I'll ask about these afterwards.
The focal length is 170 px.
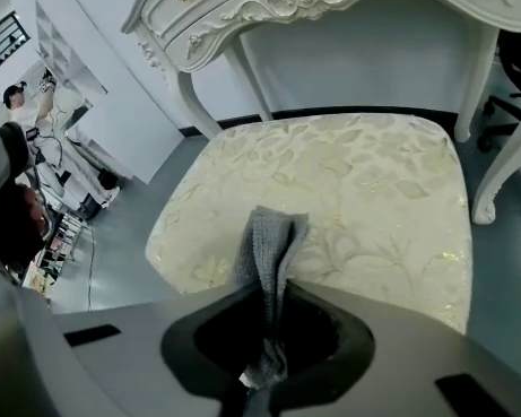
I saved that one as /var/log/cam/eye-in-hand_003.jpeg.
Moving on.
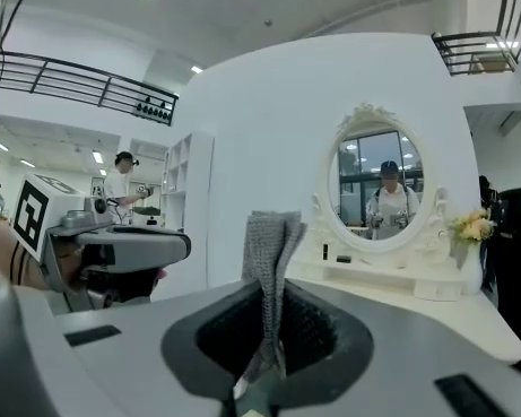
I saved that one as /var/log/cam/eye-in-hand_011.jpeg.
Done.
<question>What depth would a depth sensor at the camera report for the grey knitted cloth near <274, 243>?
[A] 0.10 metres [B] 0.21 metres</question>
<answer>A</answer>
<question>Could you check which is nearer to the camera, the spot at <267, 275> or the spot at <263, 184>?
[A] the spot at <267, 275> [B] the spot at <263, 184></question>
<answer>A</answer>
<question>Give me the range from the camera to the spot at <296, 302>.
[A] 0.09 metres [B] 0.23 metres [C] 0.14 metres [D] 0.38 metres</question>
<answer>A</answer>
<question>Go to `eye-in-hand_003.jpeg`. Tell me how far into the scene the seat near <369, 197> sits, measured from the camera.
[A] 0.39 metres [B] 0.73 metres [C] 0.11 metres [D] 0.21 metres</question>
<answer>C</answer>
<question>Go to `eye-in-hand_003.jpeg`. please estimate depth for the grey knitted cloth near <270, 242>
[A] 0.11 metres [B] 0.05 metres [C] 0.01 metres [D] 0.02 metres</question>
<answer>A</answer>
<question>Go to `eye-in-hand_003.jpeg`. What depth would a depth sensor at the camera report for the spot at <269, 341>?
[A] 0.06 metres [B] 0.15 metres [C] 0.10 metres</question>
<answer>C</answer>
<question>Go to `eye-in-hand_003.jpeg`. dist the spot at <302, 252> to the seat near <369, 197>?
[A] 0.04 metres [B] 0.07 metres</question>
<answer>B</answer>
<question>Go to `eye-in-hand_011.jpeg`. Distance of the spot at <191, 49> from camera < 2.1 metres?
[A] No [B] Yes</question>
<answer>A</answer>
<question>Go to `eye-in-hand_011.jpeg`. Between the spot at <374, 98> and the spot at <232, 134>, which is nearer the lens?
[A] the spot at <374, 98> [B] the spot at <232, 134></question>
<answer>A</answer>
